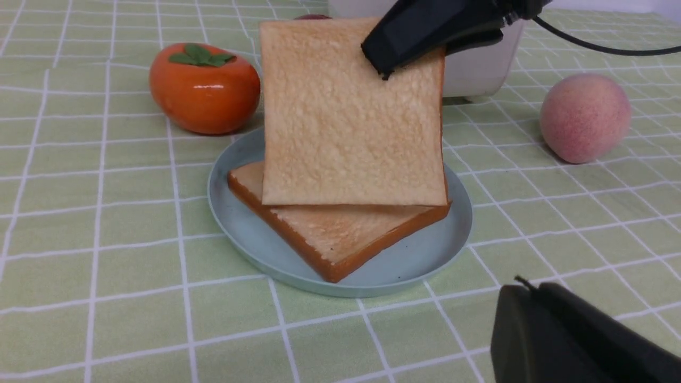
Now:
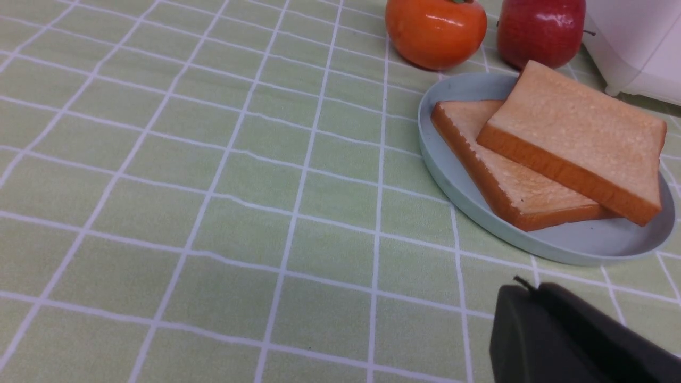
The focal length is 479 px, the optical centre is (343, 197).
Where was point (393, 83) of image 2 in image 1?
[181, 161]
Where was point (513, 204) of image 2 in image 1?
[323, 257]
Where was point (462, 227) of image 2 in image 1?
[283, 297]
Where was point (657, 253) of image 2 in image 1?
[469, 246]
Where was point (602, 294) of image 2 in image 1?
[431, 310]
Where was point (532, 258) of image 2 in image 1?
[358, 302]
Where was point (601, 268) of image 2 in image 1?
[424, 283]
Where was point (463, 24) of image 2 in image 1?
[231, 85]
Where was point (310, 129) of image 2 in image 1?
[92, 249]
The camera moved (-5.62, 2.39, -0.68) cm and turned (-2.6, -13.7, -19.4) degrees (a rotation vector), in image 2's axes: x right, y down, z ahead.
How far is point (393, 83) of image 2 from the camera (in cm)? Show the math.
Match in image 1: (181, 161)
Lens distortion: small
Without the rotation = (181, 161) rotated by (2.6, 13.7, 19.4) degrees = (322, 110)
Shift in x = 322 - 393 = -71 px
Pixels from centre = 322 - 343 = -21 px
Depth = (focal length * move right - pixels from centre * move ahead) / shift = (479 * (-5.62) - (-21) * (-0.68)) / (-71) = (-2691.98 - 14.28) / (-71) = -2706.26 / (-71) = 38.1 cm
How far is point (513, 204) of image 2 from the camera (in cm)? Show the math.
Match in image 1: (323, 257)
Lens distortion: small
Without the rotation = (323, 257) rotated by (2.6, 13.7, 19.4) degrees = (421, 245)
Shift in x = 421 - 513 = -92 px
Pixels from centre = 421 - 343 = 78 px
Depth = (focal length * move right - pixels from centre * move ahead) / shift = (479 * (-5.62) - 78 * (-0.68)) / (-92) = (-2691.98 - (-53.04)) / (-92) = -2638.94 / (-92) = 28.7 cm
